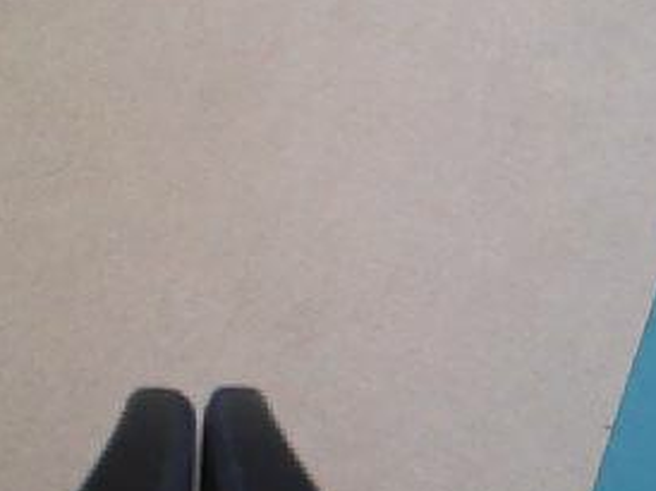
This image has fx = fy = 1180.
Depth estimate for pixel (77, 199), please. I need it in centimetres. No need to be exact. The distance between the lens and pixel (77, 199) is 28 cm.
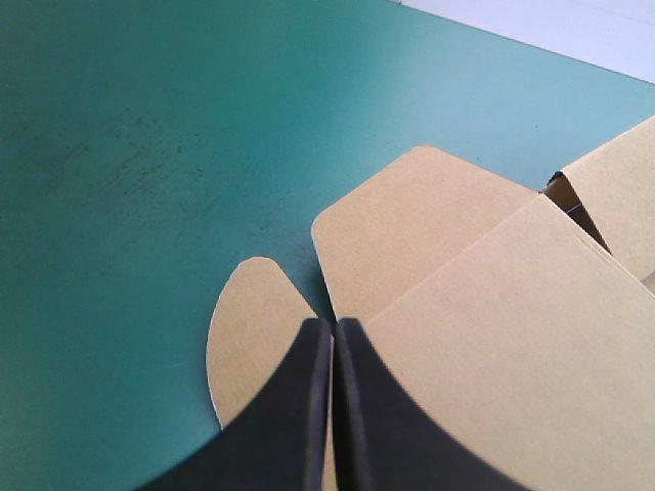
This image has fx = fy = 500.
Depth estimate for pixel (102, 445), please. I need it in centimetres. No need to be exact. The distance between the lens and pixel (102, 445) is 34 cm.
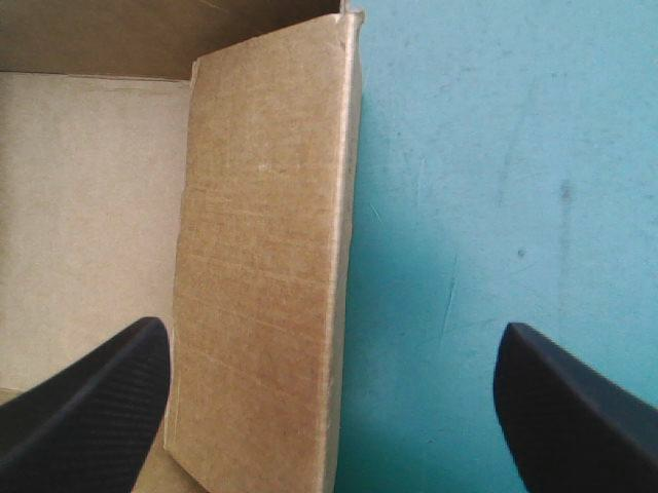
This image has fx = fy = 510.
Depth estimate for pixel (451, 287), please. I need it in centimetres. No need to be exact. The distance between the lens and pixel (451, 287) is 26 cm.
